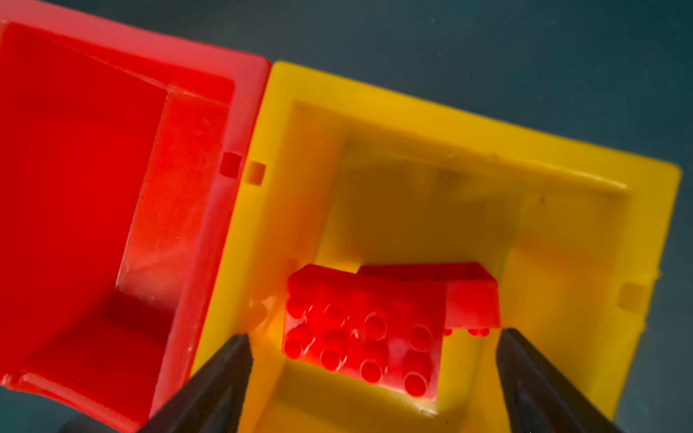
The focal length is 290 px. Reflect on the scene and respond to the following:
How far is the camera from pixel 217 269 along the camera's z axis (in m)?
0.098

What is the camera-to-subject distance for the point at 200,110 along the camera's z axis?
0.589 ft

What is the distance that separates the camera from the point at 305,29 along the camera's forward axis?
0.543ft

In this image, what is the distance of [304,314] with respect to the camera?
4.49 inches

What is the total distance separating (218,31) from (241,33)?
0.016 m

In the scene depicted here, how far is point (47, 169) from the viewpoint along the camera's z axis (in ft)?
0.468

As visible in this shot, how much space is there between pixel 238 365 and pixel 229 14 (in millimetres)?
183

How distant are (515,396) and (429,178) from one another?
0.316 feet

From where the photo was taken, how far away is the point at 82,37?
0.104 metres

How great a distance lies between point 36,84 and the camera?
12.7cm

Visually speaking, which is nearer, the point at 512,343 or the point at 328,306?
the point at 512,343

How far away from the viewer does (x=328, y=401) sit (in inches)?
6.74

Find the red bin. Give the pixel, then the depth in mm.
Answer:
(126, 44), 101 mm

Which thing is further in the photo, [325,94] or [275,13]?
[275,13]

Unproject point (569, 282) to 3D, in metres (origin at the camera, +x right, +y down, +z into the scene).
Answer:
(0.072, 0.020, 0.093)

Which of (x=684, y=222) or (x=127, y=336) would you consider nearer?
(x=684, y=222)

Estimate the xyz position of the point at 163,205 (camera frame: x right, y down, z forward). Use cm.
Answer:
(-11.4, -0.8, 18.8)

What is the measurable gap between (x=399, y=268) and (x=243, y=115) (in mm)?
102
